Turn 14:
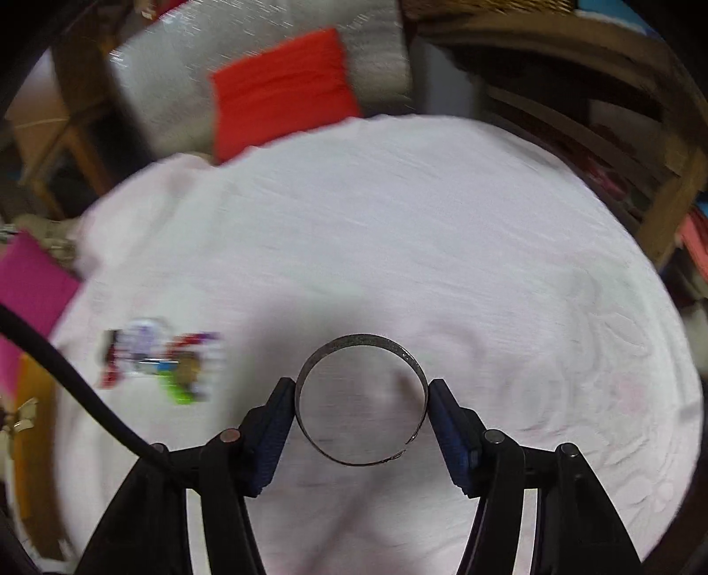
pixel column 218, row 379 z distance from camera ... 0.187 m
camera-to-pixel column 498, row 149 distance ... 0.335 m
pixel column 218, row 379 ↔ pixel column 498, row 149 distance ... 0.479 m
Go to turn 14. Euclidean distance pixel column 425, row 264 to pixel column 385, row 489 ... 0.172 m
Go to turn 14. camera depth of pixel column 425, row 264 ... 0.220 m
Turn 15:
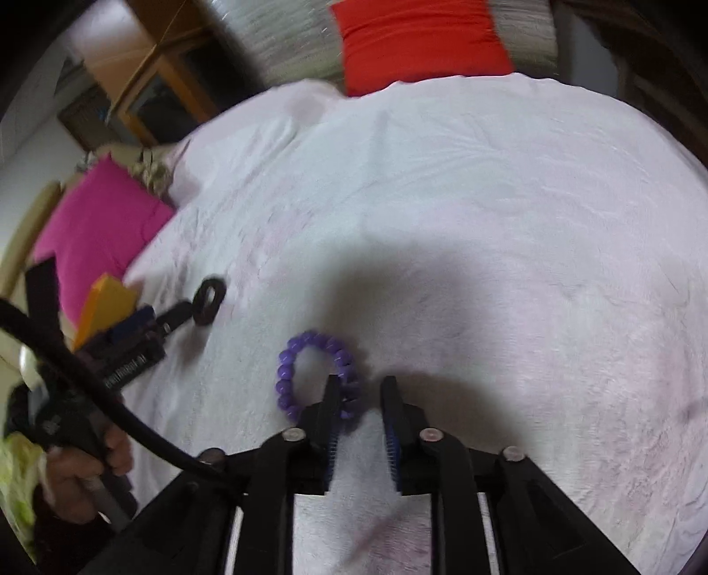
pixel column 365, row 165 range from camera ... 0.230 m
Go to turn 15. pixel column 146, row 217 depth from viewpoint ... 0.433 m
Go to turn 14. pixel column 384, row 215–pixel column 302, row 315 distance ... 0.133 m
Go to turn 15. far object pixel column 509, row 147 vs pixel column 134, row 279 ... Pixel column 134, row 279
